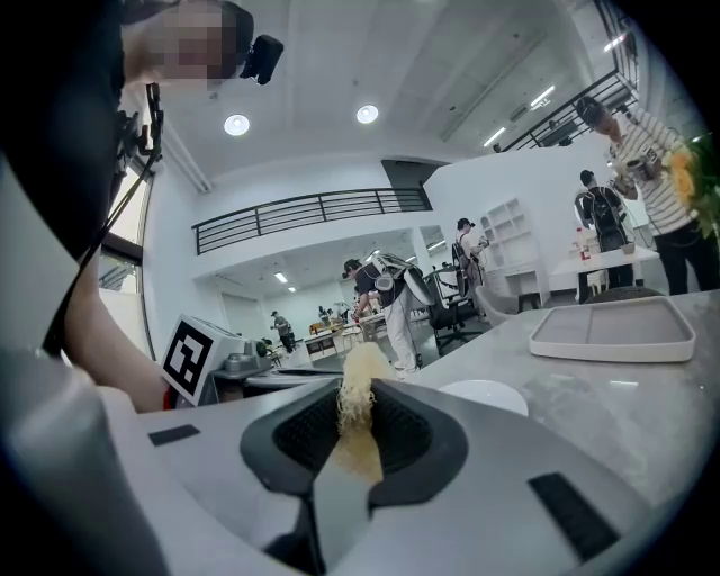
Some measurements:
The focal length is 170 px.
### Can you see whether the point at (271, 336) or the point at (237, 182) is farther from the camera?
The point at (271, 336).

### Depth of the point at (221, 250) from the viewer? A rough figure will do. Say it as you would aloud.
Nine feet.

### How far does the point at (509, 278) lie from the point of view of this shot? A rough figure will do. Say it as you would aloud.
Nine feet.

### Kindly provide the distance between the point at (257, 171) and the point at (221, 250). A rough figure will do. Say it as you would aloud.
Seven feet.

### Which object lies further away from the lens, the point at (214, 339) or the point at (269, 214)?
The point at (269, 214).

